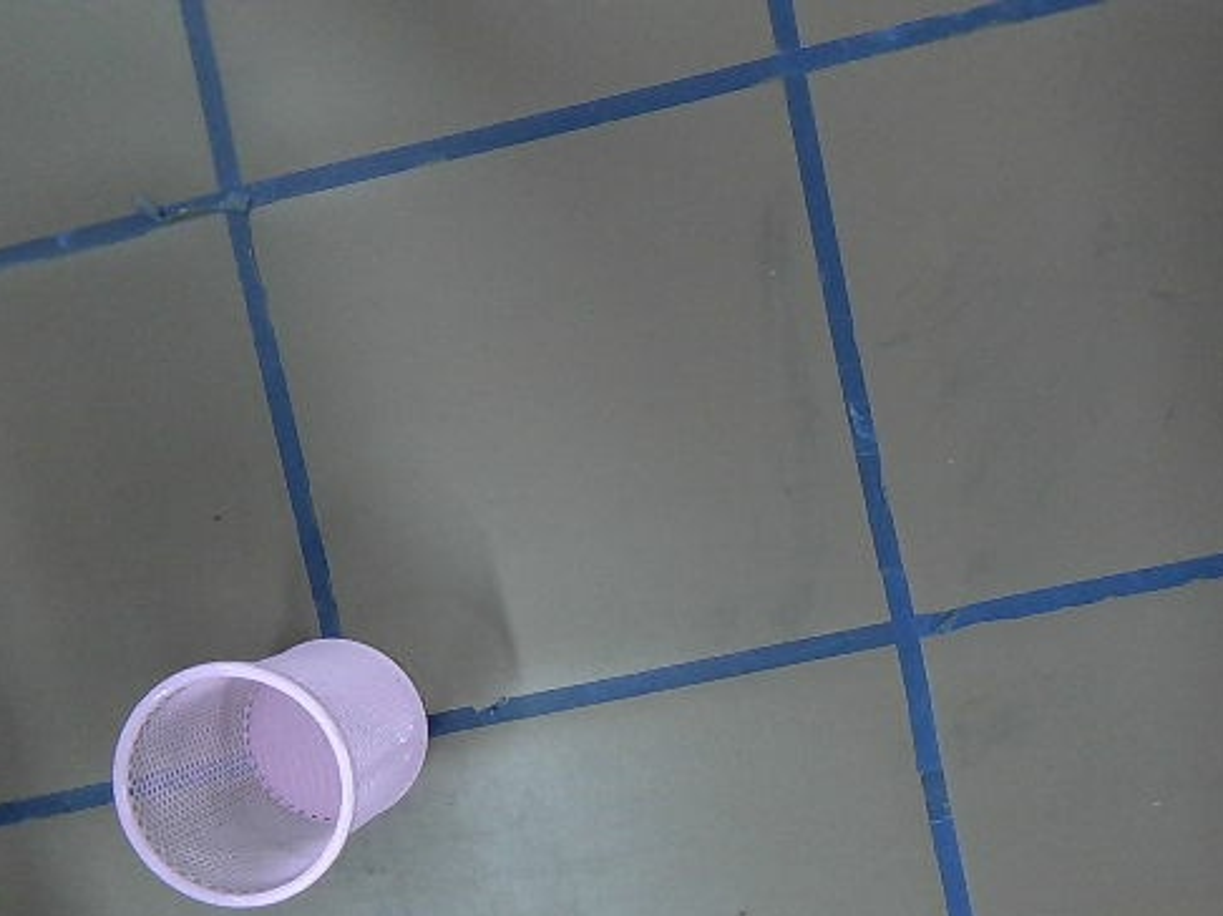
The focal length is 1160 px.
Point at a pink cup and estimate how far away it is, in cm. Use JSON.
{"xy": [252, 766], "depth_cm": 51.0}
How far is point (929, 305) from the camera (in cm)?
48.7
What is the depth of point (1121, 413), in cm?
48.7
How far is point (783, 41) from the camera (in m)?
0.48
